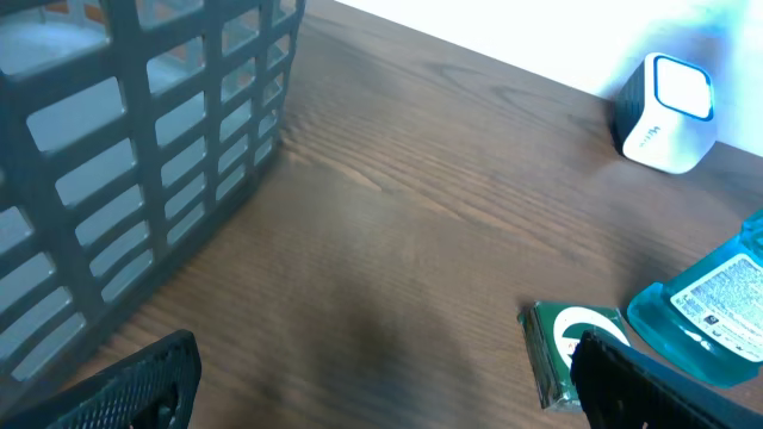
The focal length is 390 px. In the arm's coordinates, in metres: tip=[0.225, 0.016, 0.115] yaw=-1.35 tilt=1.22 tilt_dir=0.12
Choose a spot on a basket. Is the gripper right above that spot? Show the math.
Basket: pixel (144, 81)
Where the gripper would land: below the image
Offset right in the image: about -0.080 m
Offset up in the image: about 0.070 m
Image right, in the arm's axes = (cos(yaw), sin(yaw)) = (cos(-1.35), sin(-1.35)) = (0.219, -0.976)
Image up, in the arm's axes = (-sin(yaw), cos(yaw)) = (0.976, 0.219)
Move = offset right * image right + offset up * image up = -0.080 * (0.219, -0.976) + 0.070 * (0.976, 0.219) = (0.051, 0.093) m
Goal = tip + move = (0.225, 0.016) + (0.051, 0.093) = (0.276, 0.109) m
Distance to move = sqrt(0.051^2 + 0.093^2) = 0.106 m
Lined up (within 0.02 m)? 0.106 >= 0.02, so no
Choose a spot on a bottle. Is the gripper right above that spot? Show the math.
Bottle: pixel (695, 315)
Where the gripper would land: below the image
Offset right in the image: about 0.232 m
Offset up in the image: about 0.083 m
Image right, in the arm's axes = (cos(yaw), sin(yaw)) = (cos(-1.35), sin(-1.35)) = (0.219, -0.976)
Image up, in the arm's axes = (-sin(yaw), cos(yaw)) = (0.976, 0.219)
Move = offset right * image right + offset up * image up = 0.232 * (0.219, -0.976) + 0.083 * (0.976, 0.219) = (0.132, -0.208) m
Goal = tip + move = (0.225, 0.016) + (0.132, -0.208) = (0.357, -0.192) m
Distance to move = sqrt(0.132^2 + (-0.208)^2) = 0.246 m
Lined up (within 0.02 m)? 0.246 >= 0.02, so no
